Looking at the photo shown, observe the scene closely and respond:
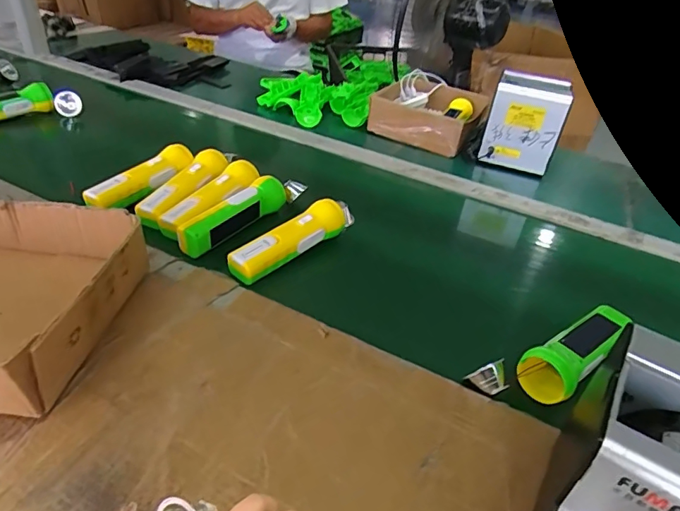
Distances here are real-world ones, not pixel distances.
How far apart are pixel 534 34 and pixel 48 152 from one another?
188.0cm

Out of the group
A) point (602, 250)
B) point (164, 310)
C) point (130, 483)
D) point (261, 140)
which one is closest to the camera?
point (130, 483)

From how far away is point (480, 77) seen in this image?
1.546 m

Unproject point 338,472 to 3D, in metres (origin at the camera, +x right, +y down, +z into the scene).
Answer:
(-0.001, 0.174, 0.380)

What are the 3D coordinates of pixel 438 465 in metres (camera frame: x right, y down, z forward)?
(0.081, 0.173, 0.390)

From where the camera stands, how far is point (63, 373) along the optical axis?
40.1 cm

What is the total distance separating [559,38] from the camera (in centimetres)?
204.6

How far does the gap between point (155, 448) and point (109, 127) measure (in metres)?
0.845

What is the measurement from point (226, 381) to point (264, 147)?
1.097 m

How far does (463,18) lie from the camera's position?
1.165 meters

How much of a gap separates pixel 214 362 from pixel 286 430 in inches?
3.90

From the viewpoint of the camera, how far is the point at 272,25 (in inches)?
58.42

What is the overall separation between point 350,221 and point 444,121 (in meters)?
0.374

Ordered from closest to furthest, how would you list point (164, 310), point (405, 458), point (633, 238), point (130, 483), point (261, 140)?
point (130, 483) < point (405, 458) < point (164, 310) < point (633, 238) < point (261, 140)

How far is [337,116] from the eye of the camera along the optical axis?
1.001m

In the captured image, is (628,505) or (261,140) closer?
(628,505)

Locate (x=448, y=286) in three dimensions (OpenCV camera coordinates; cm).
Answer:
(14.0, 4.0, 61.6)

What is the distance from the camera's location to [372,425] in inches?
16.38

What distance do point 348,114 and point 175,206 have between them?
49.9 centimetres

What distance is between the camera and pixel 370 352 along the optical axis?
1.591 ft

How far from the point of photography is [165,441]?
38.5cm

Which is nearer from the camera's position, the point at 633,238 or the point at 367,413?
the point at 367,413
